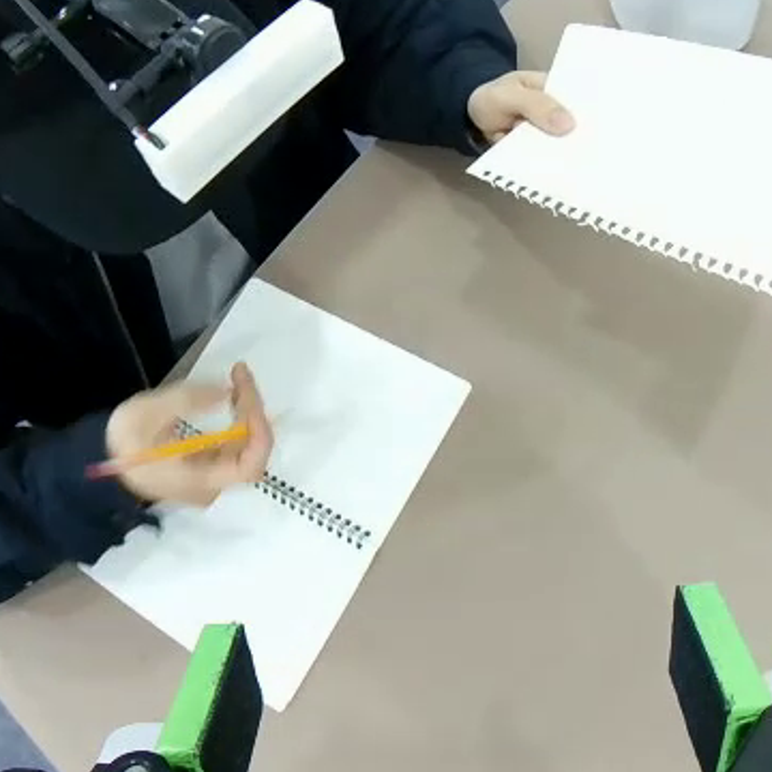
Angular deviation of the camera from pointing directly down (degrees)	20
